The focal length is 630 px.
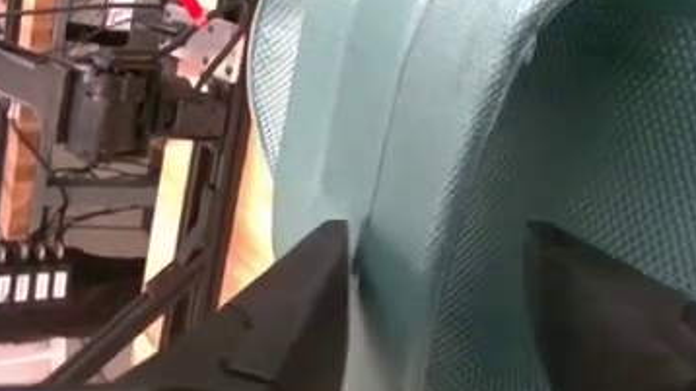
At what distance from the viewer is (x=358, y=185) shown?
4.55 inches

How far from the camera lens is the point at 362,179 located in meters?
0.114

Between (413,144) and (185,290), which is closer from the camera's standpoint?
(413,144)

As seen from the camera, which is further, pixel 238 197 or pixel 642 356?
pixel 238 197

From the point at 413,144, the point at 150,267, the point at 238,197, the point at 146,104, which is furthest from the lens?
the point at 150,267

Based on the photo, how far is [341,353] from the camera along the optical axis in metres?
0.096

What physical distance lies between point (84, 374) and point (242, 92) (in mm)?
279

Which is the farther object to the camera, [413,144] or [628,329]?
[413,144]

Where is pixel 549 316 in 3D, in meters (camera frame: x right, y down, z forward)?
(0.030, 0.018, 0.094)

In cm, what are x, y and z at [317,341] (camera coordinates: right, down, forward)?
(-0.3, 1.8, 8.0)

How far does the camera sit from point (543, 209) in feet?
0.384

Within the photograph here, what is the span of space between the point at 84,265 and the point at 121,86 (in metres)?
1.463

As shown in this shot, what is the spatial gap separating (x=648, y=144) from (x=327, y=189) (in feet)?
0.199

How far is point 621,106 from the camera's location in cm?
10.8

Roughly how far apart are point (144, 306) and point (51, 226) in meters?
1.225

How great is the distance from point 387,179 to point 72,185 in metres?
1.604

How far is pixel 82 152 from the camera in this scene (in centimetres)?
50.4

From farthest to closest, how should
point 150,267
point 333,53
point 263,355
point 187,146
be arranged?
point 150,267 > point 187,146 > point 333,53 > point 263,355

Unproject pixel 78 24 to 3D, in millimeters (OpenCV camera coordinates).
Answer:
(-636, -407, 1508)

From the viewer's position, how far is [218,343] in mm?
67

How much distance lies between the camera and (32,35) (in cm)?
140.8

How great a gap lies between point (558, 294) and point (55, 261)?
70.56 inches

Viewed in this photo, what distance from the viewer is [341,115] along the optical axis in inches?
4.88
